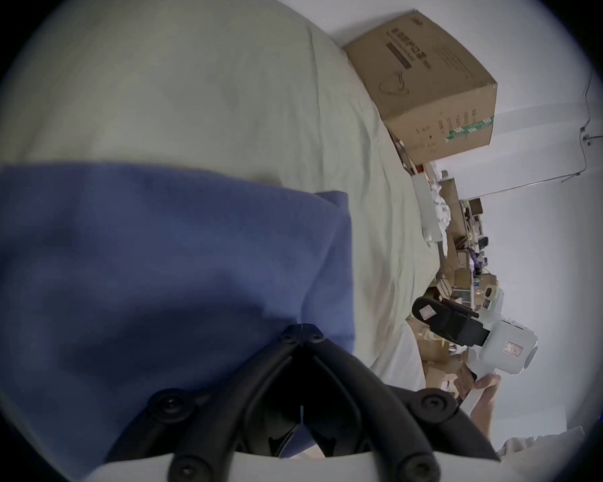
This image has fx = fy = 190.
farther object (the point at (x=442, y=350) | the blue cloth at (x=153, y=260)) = The point at (x=442, y=350)
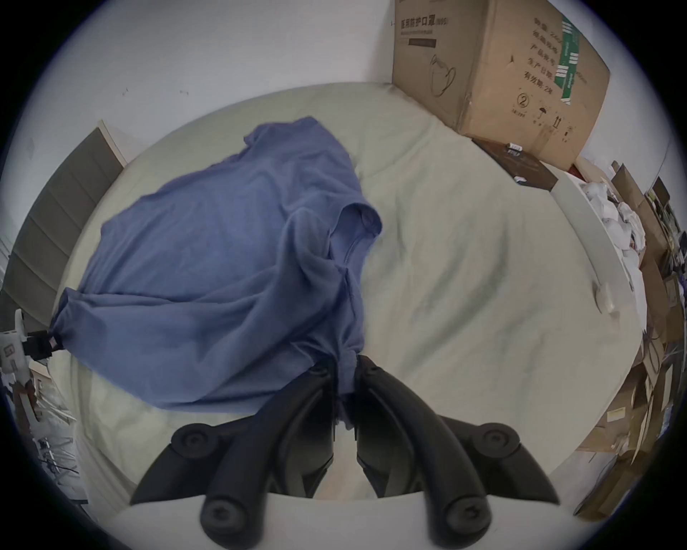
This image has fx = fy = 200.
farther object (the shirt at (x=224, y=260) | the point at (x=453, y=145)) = The point at (x=453, y=145)
